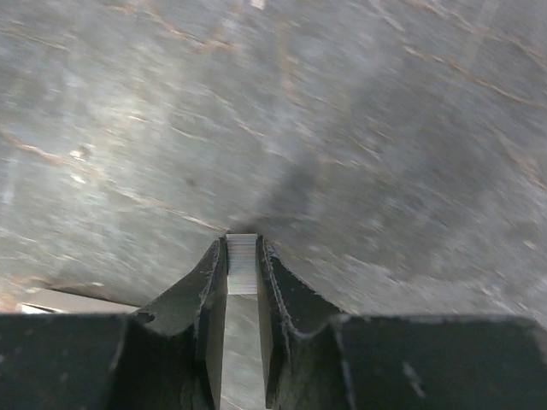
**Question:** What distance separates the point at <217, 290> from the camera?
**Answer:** 0.095 m.

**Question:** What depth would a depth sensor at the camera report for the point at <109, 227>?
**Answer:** 0.148 m.

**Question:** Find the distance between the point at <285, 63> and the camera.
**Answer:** 0.138 m.

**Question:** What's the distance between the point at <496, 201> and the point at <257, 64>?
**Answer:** 0.110 m.

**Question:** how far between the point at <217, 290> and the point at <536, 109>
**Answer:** 0.140 m.

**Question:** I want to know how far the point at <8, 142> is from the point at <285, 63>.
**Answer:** 0.113 m.

